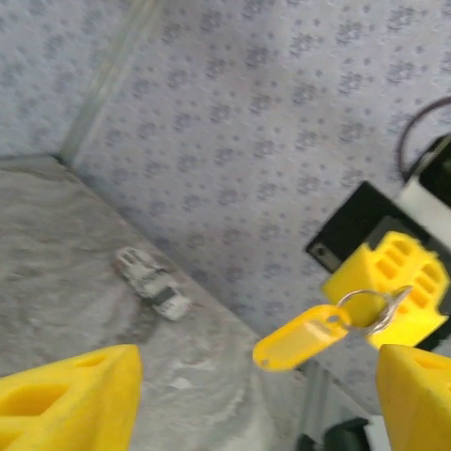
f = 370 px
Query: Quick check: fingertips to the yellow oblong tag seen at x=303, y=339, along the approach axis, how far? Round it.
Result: 2 in or so.
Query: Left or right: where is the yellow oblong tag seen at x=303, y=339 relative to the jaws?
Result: For the yellow oblong tag seen at x=303, y=339, it's right.
